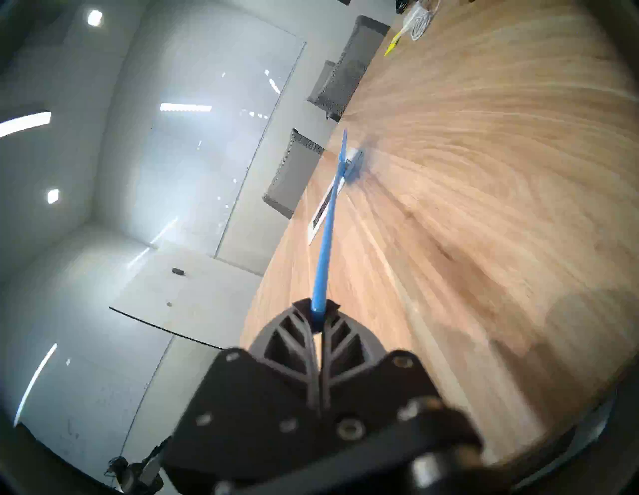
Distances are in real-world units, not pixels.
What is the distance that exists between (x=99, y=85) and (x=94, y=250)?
1866 millimetres

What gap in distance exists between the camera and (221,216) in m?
2.977

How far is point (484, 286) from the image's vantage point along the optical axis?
13.8cm

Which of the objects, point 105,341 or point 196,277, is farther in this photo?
point 196,277

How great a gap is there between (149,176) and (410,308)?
133.12 inches

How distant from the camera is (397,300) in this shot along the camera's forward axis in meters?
0.211

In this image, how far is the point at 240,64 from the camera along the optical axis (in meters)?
2.315

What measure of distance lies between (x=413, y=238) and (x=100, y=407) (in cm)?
239.6

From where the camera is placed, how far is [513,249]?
0.422 feet

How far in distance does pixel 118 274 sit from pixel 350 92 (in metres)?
2.955

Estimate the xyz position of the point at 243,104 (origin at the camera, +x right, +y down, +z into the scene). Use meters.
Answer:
(-0.784, -1.469, 2.485)

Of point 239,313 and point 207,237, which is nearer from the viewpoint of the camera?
point 239,313

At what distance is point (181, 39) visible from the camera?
2.142 m

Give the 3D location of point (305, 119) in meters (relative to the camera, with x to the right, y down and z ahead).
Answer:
(-0.127, -1.328, 2.586)

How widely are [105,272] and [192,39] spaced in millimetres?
2690

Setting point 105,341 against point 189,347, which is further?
point 189,347

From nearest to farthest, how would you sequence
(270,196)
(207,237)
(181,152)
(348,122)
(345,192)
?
(345,192) < (348,122) < (270,196) < (181,152) < (207,237)

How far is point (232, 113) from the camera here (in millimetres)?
2510

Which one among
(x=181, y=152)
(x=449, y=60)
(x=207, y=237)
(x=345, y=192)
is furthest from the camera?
(x=207, y=237)

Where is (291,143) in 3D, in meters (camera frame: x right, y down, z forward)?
(-0.128, -0.499, 1.216)

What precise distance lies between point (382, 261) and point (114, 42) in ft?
11.004

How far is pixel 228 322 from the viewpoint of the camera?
7.798 feet

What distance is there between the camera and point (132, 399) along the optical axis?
157.0 centimetres
